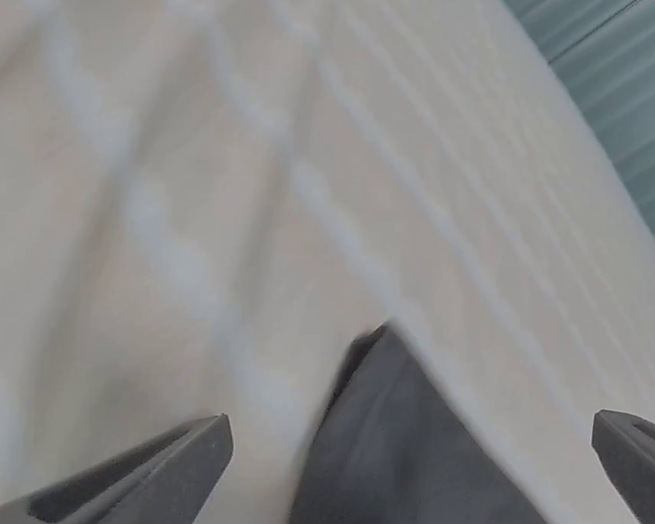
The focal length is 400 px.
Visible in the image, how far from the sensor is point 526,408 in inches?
8.24

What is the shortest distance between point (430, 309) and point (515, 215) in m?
0.166

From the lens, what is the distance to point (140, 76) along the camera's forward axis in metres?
0.145

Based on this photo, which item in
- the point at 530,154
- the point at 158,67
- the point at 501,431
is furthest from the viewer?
the point at 530,154

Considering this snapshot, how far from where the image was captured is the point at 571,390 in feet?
0.816

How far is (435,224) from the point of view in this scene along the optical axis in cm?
22.7

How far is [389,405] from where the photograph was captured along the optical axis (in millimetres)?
154

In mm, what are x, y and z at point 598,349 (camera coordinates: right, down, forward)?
(246, 87, 308)

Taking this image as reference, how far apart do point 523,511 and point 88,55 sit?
0.280 metres

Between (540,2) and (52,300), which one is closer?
(52,300)

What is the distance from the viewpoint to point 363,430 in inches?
5.52

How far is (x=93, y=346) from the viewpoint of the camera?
0.344ft

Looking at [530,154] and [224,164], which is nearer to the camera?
[224,164]

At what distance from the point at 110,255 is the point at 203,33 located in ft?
0.396

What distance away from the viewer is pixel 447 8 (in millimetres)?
479

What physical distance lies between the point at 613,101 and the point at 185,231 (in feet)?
4.554

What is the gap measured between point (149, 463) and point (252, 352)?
6.1 centimetres

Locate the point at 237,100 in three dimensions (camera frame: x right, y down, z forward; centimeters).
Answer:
(-4.2, -7.2, 17.2)

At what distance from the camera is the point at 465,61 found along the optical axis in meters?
0.405

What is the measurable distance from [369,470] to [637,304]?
54.9cm

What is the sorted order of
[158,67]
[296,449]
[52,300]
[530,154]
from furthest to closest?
[530,154], [158,67], [296,449], [52,300]

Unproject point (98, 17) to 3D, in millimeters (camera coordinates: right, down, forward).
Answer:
(-101, -98, 140)

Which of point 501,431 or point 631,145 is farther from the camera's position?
point 631,145
